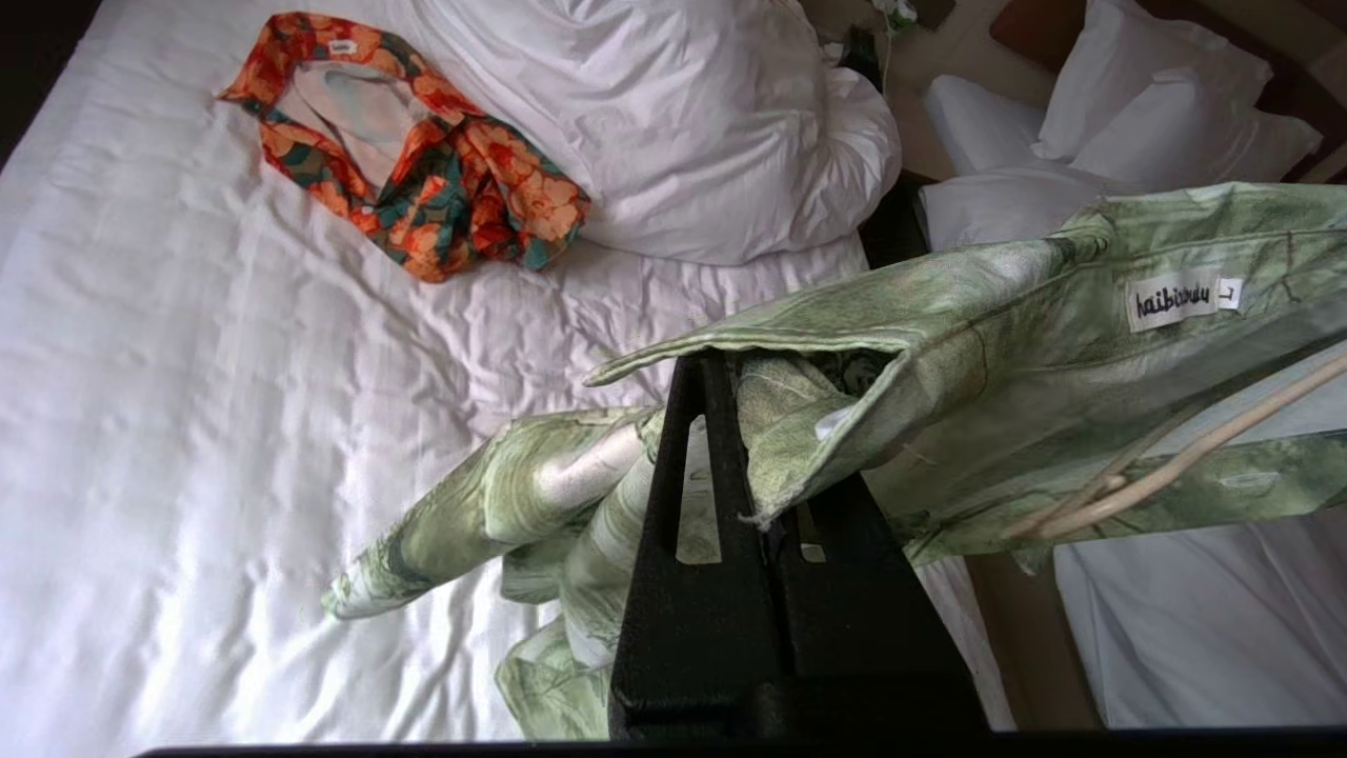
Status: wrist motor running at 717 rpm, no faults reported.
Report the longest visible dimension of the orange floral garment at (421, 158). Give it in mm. 448 mm
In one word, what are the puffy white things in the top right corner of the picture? Pillows
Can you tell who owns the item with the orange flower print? No, I can't tell who owns it from a photo.
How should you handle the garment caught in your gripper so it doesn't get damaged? Grip it gently and move it slowly so the fabric doesn't snag or tear.
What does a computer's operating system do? It manages the computer's hardware and lets other programs run on it.
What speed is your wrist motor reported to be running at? 717 rpm
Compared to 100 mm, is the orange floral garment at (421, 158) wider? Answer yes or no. yes
